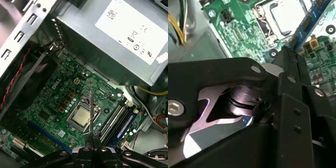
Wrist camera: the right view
* **the surface at (174,154) range from camera (inches):** 3.0
* **the surface at (276,53) camera range (inches):** 11.9
* **distance camera to the surface at (175,8) (inches):** 11.6
* **depth to the surface at (281,148) (inches):** 2.9
* **camera range to the surface at (268,89) (inches):** 4.7
